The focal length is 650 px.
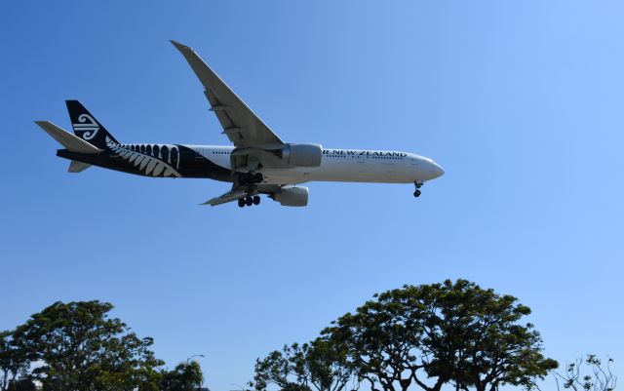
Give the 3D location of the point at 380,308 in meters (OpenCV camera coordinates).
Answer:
(5.23, 8.60, 49.56)

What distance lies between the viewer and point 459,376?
45.4 metres

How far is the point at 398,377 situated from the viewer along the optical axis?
48.2 metres

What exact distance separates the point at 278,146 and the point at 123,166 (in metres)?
8.92

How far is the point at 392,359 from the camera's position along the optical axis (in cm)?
4859

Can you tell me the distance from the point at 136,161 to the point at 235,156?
566 cm

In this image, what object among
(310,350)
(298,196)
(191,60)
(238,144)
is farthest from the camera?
(310,350)

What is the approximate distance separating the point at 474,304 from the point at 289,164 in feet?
64.8

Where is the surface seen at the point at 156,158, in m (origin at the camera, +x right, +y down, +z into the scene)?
(-8.75, -2.08, 36.66)

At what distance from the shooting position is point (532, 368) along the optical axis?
4369cm

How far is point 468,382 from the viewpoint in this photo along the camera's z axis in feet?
146

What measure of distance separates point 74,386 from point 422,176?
3838 centimetres

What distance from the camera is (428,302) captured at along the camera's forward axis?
158 ft

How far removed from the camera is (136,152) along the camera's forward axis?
36.7 m

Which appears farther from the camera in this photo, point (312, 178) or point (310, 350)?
point (310, 350)

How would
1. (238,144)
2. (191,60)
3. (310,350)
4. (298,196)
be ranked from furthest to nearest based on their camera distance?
(310,350)
(298,196)
(238,144)
(191,60)

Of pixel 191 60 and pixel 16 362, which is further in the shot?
pixel 16 362

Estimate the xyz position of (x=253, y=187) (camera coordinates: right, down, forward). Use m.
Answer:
(-3.49, -0.46, 38.56)

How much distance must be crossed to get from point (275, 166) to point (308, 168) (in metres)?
2.03

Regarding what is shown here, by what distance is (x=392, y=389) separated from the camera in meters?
47.9

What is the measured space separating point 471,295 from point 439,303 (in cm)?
240

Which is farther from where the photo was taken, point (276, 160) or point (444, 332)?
point (444, 332)

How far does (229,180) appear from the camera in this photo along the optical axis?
39656 millimetres
